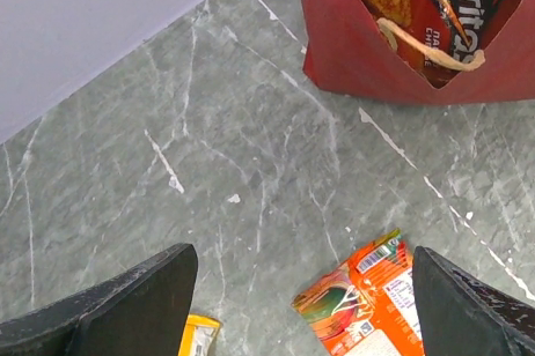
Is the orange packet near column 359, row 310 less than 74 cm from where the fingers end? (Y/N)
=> Y
